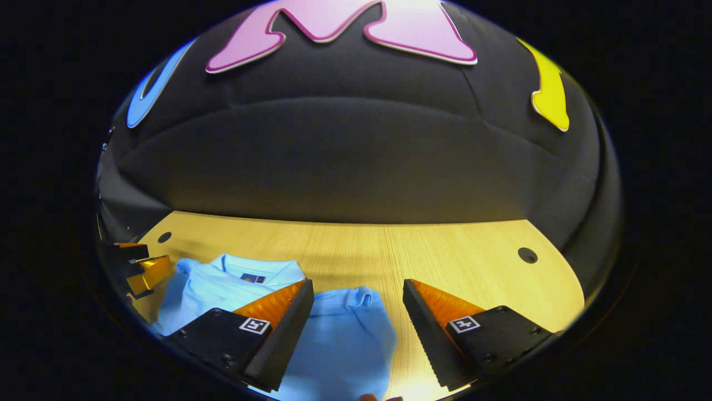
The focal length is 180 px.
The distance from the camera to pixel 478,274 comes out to 22 centimetres.
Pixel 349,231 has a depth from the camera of 32 centimetres.
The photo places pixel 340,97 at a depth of 17 centimetres.
